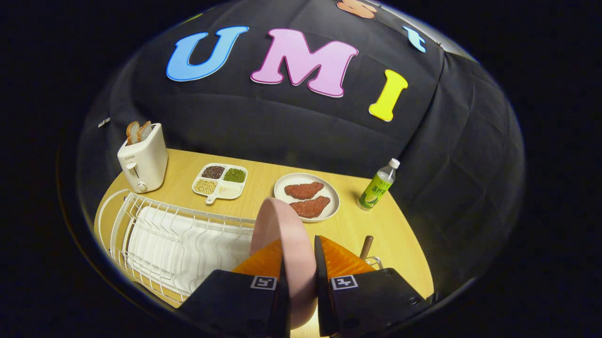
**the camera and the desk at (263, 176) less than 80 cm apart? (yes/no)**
Yes.

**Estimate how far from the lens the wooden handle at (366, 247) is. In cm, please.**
20.0 cm.

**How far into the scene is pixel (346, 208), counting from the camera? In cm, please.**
44.2 cm.

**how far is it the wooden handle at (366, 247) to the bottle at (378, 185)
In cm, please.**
24.4 cm.

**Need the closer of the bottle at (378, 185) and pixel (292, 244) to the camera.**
Pixel (292, 244).

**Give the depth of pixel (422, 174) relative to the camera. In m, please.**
0.679 m.

